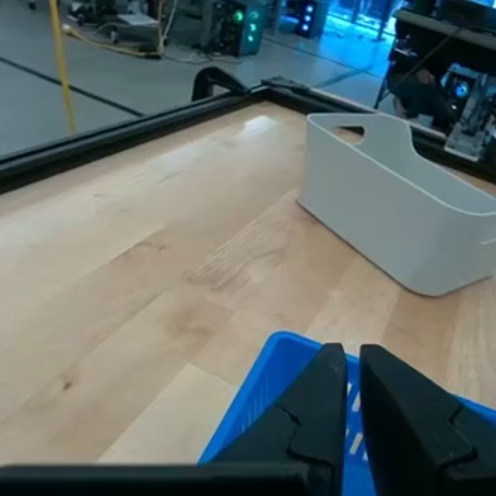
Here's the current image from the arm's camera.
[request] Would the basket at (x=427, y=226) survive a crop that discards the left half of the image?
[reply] yes
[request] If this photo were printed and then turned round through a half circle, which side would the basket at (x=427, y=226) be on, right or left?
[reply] left
